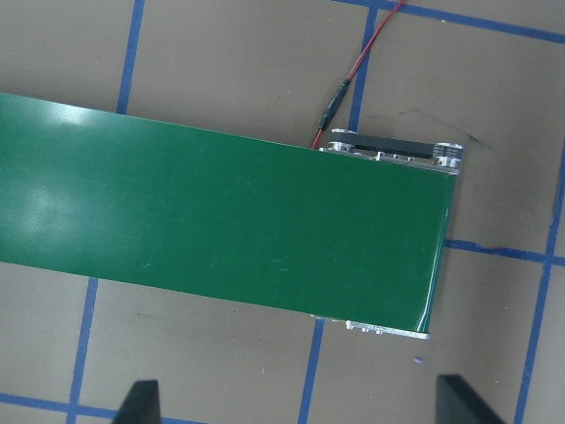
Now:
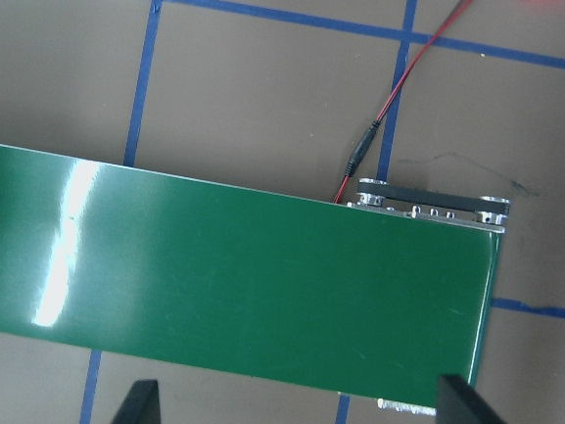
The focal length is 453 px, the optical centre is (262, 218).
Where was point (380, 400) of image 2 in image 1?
[348, 322]
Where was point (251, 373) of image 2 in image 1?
[233, 299]
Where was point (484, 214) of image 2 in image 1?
[440, 159]
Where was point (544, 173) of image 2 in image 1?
[497, 128]
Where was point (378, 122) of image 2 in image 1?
[349, 80]
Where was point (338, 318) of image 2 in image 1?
[311, 250]
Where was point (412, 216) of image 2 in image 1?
[376, 159]
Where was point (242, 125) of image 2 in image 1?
[225, 82]
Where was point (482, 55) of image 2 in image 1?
[442, 21]
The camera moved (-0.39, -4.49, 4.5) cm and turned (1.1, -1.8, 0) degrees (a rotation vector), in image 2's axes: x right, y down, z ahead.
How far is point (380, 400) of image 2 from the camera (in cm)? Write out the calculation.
In image 1: (348, 322)
Lens distortion: small
Corrected for the turn = (348, 322) rotated by (-1.1, 1.8, 0) degrees = (363, 332)
Shift in y = 332 − 400 = -68 px
Pixels from centre = 332 − 218 = 114 px
Depth = (focal length × move down − pixels from centre × move ahead) ÷ shift = (453 × (-4.49) − 114 × 4.5) ÷ (-68) = (-2033.97 − 513) ÷ (-68) = -2546.97 ÷ (-68) = 37.5 cm
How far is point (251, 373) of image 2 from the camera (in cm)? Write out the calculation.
In image 1: (233, 299)
Lens distortion: small
Corrected for the turn = (233, 299) rotated by (-1.1, 1.8, 0) degrees = (247, 308)
Shift in y = 308 − 373 = -65 px
Pixels from centre = 308 − 218 = 90 px
Depth = (focal length × move down − pixels from centre × move ahead) ÷ shift = (453 × (-4.49) − 90 × 4.5) ÷ (-65) = (-2033.97 − 405) ÷ (-65) = -2438.97 ÷ (-65) = 37.5 cm
